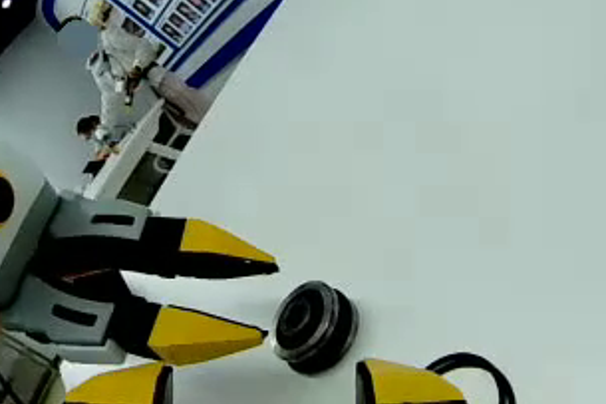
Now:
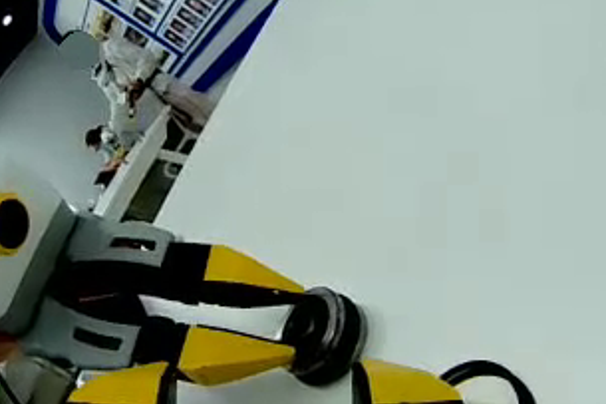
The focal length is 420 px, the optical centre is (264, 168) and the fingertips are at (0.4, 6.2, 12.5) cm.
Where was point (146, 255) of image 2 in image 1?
[124, 230]
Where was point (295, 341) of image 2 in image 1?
[290, 332]
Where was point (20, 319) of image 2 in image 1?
[3, 293]
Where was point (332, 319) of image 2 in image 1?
[327, 312]
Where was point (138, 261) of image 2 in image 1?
[116, 235]
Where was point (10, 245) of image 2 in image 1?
out of view
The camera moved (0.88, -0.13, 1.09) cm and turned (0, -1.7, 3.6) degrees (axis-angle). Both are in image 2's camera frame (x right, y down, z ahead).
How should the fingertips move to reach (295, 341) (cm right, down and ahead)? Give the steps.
Match in image 1: (290, 332)
Lens distortion: small
With the camera's turn undone = (290, 332) rotated by (0, 1.7, -3.6) degrees = (313, 330)
Parallax in x = 313 - 295 = 18 px
Pixels from centre = 313 - 264 = 49 px
Depth = (focal length * move right - pixels from centre * move ahead) / parallax = (420 * 0.88 - 49 * 1.09) / 18 = (369.6 - 53.41) / 18 = 316.19 / 18 = 17.6 cm
Right of the camera: about 1.4 cm
Down from the camera: about 7.7 cm
Offset = (right, down, depth) - fingertips = (1.4, 7.7, 17.6) - (0.4, 6.2, 12.5) = (1.0, 1.5, 5.1) cm
Would the fingertips close on that exact spot? no
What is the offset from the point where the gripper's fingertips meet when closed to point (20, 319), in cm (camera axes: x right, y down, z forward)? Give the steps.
Match in image 1: (3, 293)
Lens distortion: too large to triangulate
Depth: about 16.4 cm
Right of the camera: about -11.4 cm
Down from the camera: about 7.1 cm
Offset = (right, down, depth) - fingertips = (-11.4, 7.1, 16.4) - (0.4, 6.2, 12.5) = (-11.8, 0.9, 3.9) cm
Would the fingertips close on that exact spot? no
